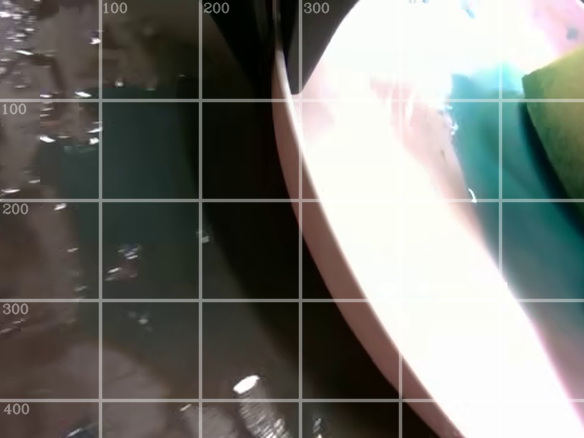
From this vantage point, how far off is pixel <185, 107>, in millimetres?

Approx. 86 millimetres

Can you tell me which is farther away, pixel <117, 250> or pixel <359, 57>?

Pixel <359, 57>

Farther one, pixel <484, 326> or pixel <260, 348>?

Pixel <484, 326>

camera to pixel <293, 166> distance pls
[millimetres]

Approx. 79 millimetres

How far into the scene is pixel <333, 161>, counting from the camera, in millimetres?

Approx. 90 millimetres

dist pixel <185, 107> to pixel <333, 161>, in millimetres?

Approx. 35 millimetres

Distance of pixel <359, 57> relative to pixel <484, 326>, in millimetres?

Approx. 76 millimetres

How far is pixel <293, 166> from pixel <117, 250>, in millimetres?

Approx. 37 millimetres

